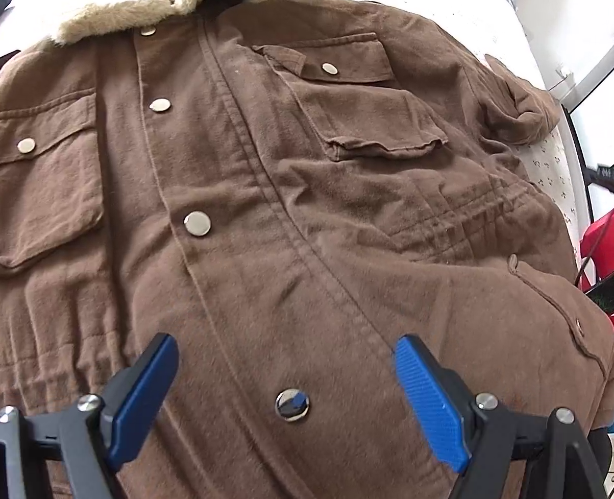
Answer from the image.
Q1. Find the depth of the snap button at [293, 404].
1) 13.1 cm 2) 22.7 cm
A1. 1

Q2. Any idea how far the large brown jacket at [277, 200] is from the snap button at [293, 404]?
1) 12.1 cm 2) 7.3 cm 3) 20.3 cm 4) 4.3 cm
A2. 1

Q3. I need to know: is the surface at [29, 341] over 9.3 cm from the camera?
1) Yes 2) No
A3. 1

Q4. Compute the depth of the large brown jacket at [277, 200] in camera coordinates.
1) 19.6 cm 2) 34.1 cm 3) 6.5 cm 4) 11.2 cm
A4. 1

Q5. What's the 3D distance the fleece collar at [160, 6] to the surface at [488, 97]?
1) 58.3 cm 2) 33.7 cm
A5. 2

Q6. what depth is the fleece collar at [160, 6] at
1) 11.3 cm 2) 37.8 cm 3) 69.3 cm 4) 20.6 cm
A6. 4

